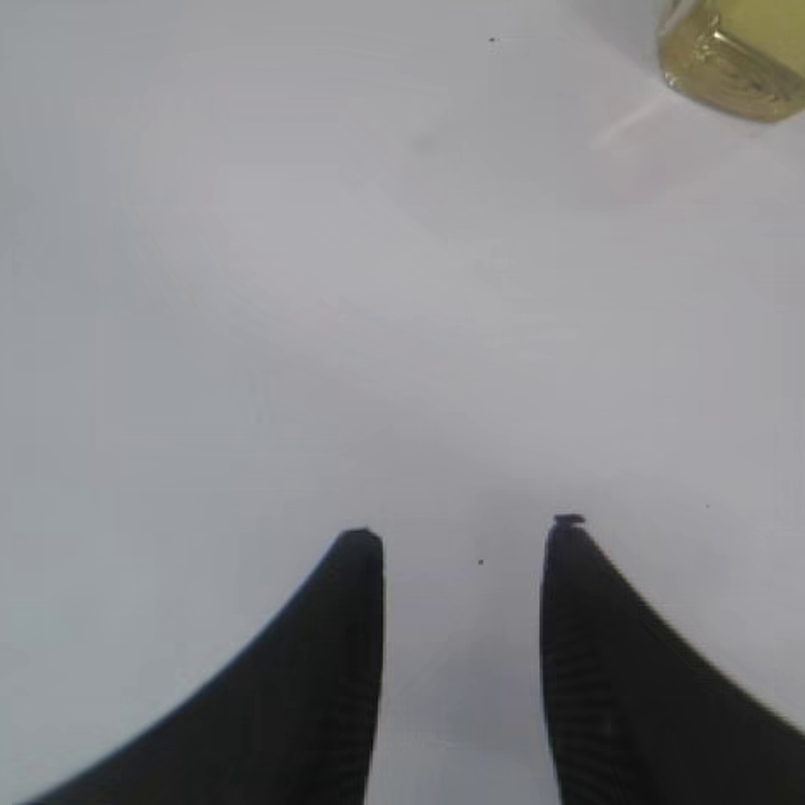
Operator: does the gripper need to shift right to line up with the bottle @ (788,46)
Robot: Yes
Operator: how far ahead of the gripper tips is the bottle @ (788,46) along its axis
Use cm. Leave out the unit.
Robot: 17.7
